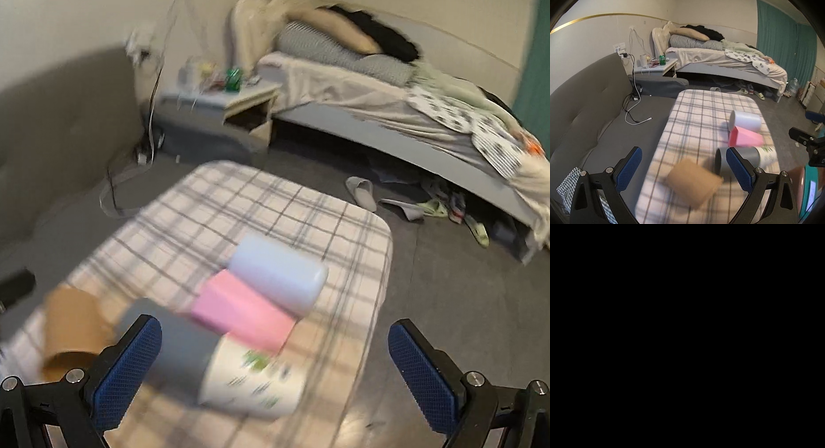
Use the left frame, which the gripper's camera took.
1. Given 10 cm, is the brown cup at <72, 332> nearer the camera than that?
No
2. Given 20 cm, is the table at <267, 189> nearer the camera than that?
No
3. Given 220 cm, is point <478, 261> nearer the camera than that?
Yes
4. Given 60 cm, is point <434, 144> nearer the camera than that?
No
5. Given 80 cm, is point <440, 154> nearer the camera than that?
No
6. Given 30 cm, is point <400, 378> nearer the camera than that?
No
